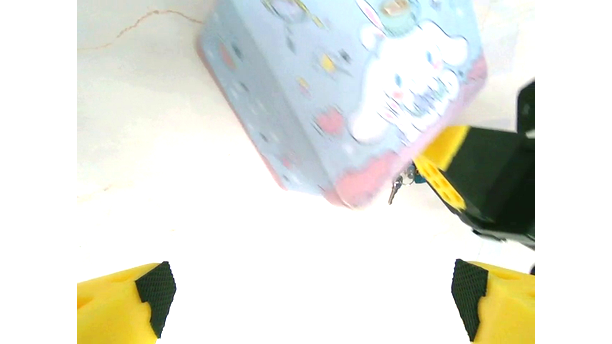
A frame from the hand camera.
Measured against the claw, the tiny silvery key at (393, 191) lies right.
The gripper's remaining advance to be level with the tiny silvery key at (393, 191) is 16.8 cm.
